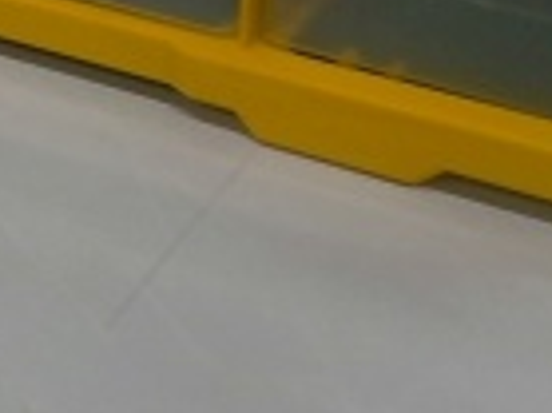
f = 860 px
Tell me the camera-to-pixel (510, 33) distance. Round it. Depth: 23 cm.
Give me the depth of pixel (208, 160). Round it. 25 cm or so.
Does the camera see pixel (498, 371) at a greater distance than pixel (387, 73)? no
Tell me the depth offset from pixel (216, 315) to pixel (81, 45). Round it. It's 7 cm deeper.
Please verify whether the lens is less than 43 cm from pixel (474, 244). yes
